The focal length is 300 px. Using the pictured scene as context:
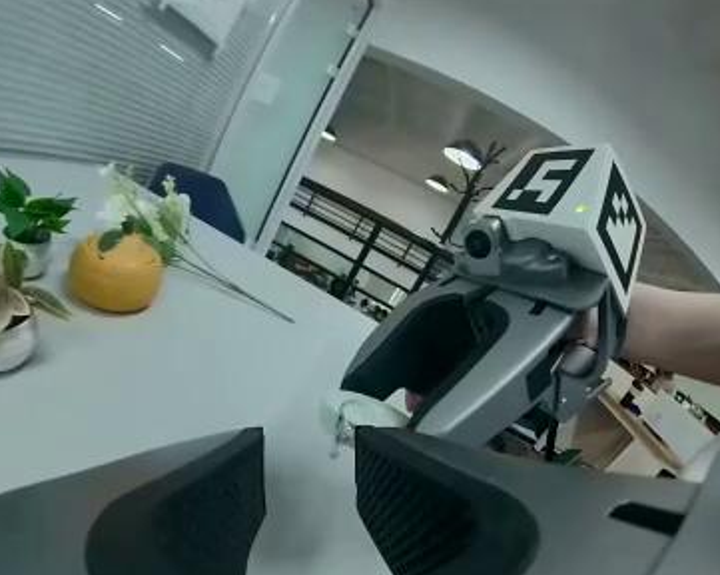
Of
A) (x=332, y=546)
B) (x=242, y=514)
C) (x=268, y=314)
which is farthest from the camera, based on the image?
(x=268, y=314)

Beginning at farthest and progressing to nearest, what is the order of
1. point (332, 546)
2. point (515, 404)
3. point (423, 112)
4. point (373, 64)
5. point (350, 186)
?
point (350, 186) > point (423, 112) > point (373, 64) > point (332, 546) > point (515, 404)

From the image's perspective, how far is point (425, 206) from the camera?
10.549 feet

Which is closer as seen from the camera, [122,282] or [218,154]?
[122,282]

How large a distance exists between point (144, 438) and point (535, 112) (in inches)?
102.69

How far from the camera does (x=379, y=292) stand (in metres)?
2.536

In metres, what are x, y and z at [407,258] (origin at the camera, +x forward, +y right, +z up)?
(2.358, 0.375, 0.224)

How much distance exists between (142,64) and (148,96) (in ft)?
0.345

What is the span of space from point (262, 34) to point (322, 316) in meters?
1.222

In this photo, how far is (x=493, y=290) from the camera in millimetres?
183

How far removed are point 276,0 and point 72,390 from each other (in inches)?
57.83

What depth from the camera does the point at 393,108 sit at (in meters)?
2.784

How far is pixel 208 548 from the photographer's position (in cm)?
5.8

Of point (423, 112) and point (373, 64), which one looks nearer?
point (373, 64)

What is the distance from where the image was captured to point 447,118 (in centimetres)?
274.7

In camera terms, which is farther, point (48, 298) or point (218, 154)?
point (218, 154)

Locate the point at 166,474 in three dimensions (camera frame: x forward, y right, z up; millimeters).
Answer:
(56, -44, -45)

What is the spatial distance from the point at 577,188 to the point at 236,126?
1366 millimetres

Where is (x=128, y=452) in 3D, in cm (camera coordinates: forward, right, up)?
(14.8, -14.7, -11.1)

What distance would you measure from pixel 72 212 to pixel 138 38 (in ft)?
1.975

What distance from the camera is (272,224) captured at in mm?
2148

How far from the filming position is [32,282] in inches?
7.78

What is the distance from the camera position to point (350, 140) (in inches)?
121.31
